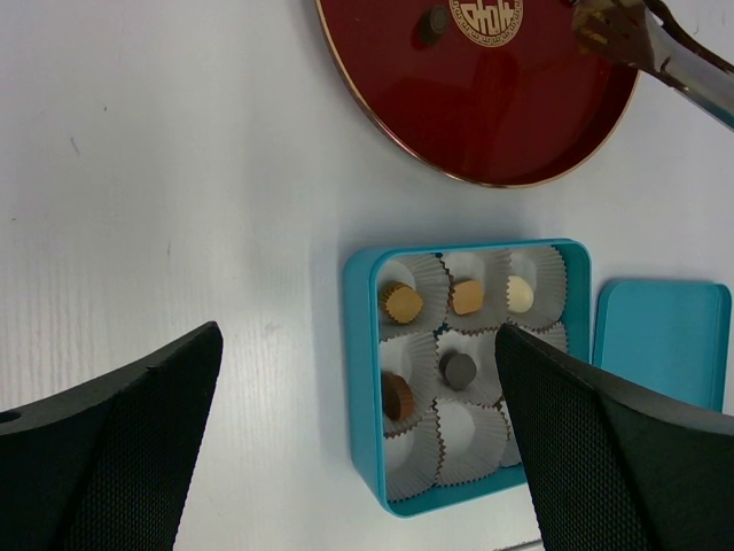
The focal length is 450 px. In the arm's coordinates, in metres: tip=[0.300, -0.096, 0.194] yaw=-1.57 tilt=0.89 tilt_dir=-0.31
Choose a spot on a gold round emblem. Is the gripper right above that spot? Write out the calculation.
Gold round emblem: pixel (490, 22)
Going straight down, the gripper lands at: (271, 294)
Error right in the image ~ 0.173 m
Error up in the image ~ 0.214 m
Image right, in the arm's axes = (cos(yaw), sin(yaw)) = (cos(-1.57), sin(-1.57)) = (0.001, -1.000)
Image up, in the arm's axes = (-sin(yaw), cos(yaw)) = (1.000, 0.001)
Move = error right * image right + error up * image up = 0.173 * (0.001, -1.000) + 0.214 * (1.000, 0.001) = (0.214, -0.173) m
Goal = tip + move = (0.300, -0.096) + (0.214, -0.173) = (0.514, -0.269) m
Length of the move = sqrt(0.214**2 + (-0.173)**2) = 0.275 m
Lined up (within 0.02 m)? 0.275 >= 0.02, so no
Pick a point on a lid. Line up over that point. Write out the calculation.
Lid: pixel (661, 330)
Going straight down, the gripper lands at: (271, 294)
Error right in the image ~ 0.395 m
Error up in the image ~ -0.048 m
Image right, in the arm's axes = (cos(yaw), sin(yaw)) = (cos(-1.57), sin(-1.57)) = (0.001, -1.000)
Image up, in the arm's axes = (-sin(yaw), cos(yaw)) = (1.000, 0.001)
Move = error right * image right + error up * image up = 0.395 * (0.001, -1.000) + (-0.048) * (1.000, 0.001) = (-0.048, -0.395) m
Goal = tip + move = (0.300, -0.096) + (-0.048, -0.395) = (0.252, -0.491) m
Length of the move = sqrt((-0.048)**2 + (-0.395)**2) = 0.398 m
Lined up already (within 0.02 m)? 0.398 >= 0.02, so no
